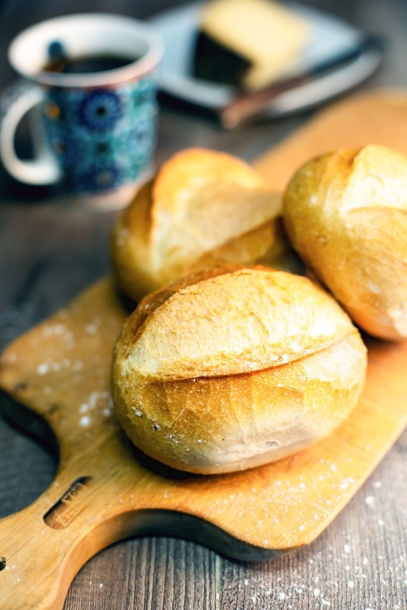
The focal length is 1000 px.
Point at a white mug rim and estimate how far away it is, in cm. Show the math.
Position in the image: (93, 76)
Opposite edges: (9, 60), (162, 49)
Size in pixels = sqrt((162 - 9)^2 + (60 - 49)^2) = 153 px
Physical size: about 8.3 cm
Depth = focal length * physical size / size in pixels = 1000 * 8.3 / 153 = 54.2 cm
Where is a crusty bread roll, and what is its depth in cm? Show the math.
Position in the image: (235, 369)
Opposite edges: (114, 395), (361, 344)
Size in pixels = sqrt((361 - 114)^2 + (395 - 344)^2) = 252 px
Physical size: about 10.2 cm
Depth = focal length * physical size / size in pixels = 1000 * 10.2 / 252 = 40.5 cm
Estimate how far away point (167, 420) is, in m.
0.40
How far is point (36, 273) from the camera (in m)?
0.54
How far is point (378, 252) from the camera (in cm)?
41.9
